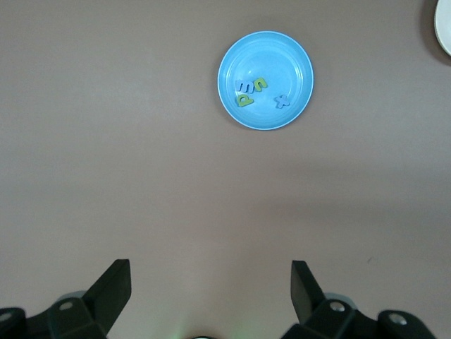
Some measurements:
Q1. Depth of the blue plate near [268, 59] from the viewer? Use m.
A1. About 0.579 meters

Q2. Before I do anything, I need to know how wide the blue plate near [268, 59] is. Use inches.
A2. About 7.8 inches

